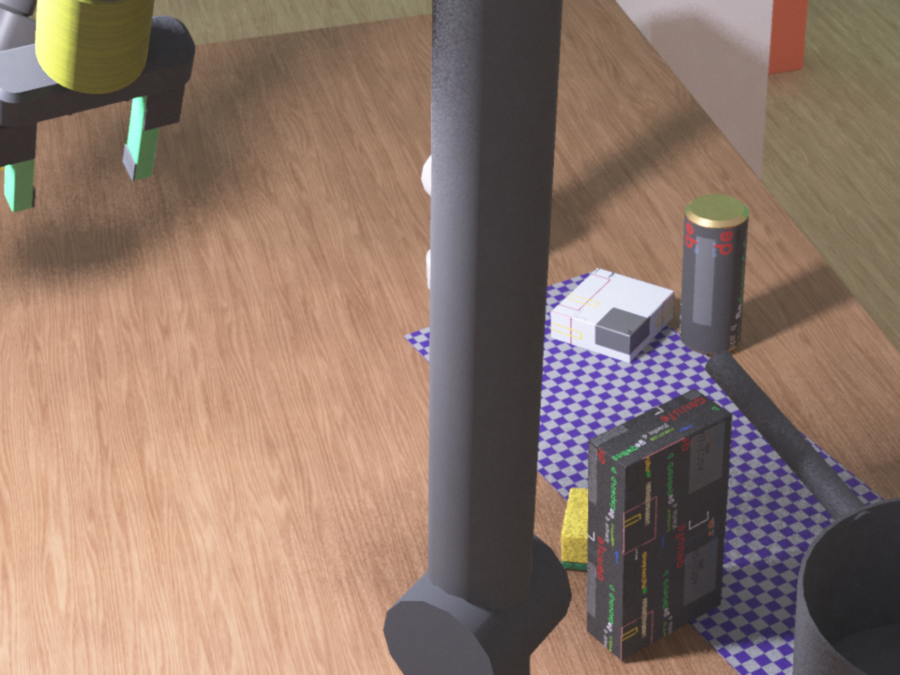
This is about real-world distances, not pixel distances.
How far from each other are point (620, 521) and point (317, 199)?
0.72 meters

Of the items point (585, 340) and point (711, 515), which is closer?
point (711, 515)

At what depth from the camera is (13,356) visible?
159.9cm

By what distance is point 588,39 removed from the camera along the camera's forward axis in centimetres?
210.3

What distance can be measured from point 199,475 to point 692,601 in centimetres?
41.9

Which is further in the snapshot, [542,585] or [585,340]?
[585,340]

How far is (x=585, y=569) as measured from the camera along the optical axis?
1.33m

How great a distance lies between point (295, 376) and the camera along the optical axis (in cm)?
155.7

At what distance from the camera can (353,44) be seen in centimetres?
211.6

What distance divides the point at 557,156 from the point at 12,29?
0.69 meters

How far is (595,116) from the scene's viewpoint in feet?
6.37

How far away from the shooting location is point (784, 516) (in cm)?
137.4

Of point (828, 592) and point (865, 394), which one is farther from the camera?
point (865, 394)

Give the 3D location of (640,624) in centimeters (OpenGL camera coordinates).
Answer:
(13.2, -19.9, -124.5)

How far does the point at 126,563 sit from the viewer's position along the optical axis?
1.36 metres

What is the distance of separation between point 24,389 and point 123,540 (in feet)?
0.77

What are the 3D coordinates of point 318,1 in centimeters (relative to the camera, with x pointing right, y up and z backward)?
(-30.1, 76.7, -410.6)
